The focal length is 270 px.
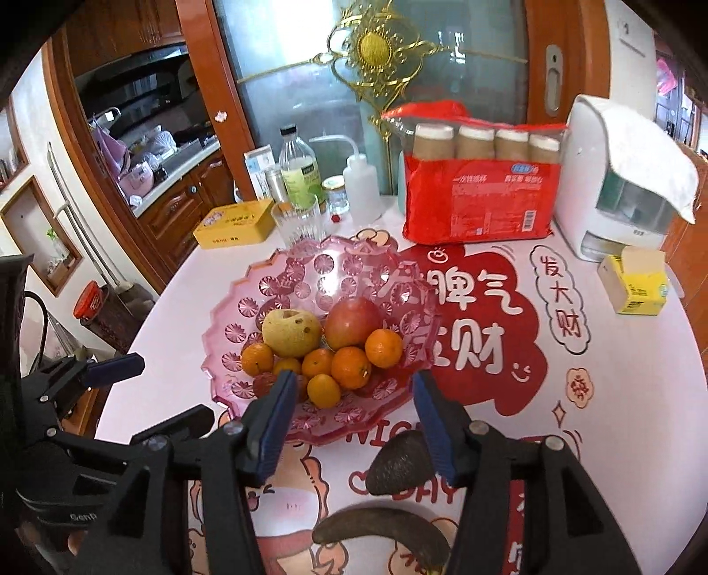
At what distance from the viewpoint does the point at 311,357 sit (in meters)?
0.294

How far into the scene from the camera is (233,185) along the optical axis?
158.2 centimetres

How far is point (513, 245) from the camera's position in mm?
413

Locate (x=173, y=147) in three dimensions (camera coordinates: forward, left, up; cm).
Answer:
(111.5, 105.9, 91.7)

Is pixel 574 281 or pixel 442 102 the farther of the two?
pixel 574 281

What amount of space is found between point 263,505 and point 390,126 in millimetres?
495

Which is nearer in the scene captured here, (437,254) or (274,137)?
(437,254)

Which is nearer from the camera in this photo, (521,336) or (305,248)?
(521,336)

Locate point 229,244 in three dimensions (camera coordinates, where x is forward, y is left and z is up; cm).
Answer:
(52.6, 26.8, 12.8)

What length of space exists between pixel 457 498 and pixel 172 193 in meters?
1.607

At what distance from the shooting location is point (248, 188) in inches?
23.53

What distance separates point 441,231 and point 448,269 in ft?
0.206

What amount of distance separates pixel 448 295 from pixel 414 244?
0.122 meters

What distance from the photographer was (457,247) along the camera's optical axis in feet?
1.402

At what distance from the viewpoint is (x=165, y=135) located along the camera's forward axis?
106.2 centimetres

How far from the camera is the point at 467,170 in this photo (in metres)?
0.325

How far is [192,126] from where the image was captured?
137.2cm

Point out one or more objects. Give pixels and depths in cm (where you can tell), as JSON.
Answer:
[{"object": "yellow pear", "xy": [291, 332], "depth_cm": 29.4}, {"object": "pink glass fruit bowl", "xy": [248, 310]}, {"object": "red apple", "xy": [352, 323], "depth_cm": 28.7}, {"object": "dark avocado", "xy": [398, 465], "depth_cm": 20.2}, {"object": "brown overripe banana", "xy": [385, 533], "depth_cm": 17.7}]
